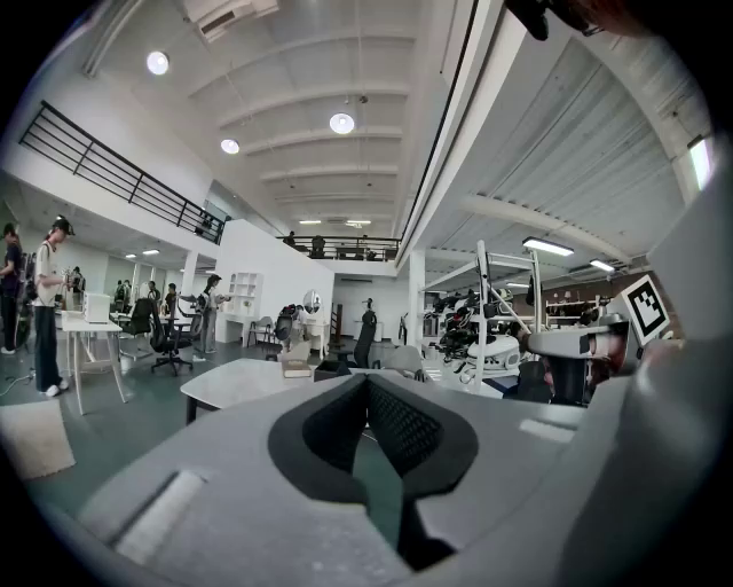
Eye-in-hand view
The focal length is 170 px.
**Question:** i need the depth for the point at (387, 134)
In cm, please. No need to be exact. Reply in plain English.
**Answer:** Estimated at 407 centimeters.

**Question:** Where along the depth axis is the point at (325, 252), counting from the camera (cm)? No need to be exact. Reply in plain English.
**Answer:** 649 centimeters.

**Question:** How far into the scene is the point at (231, 315), counting from the camera (cm)? No need to be exact. Reply in plain English.
**Answer:** Around 381 centimeters.

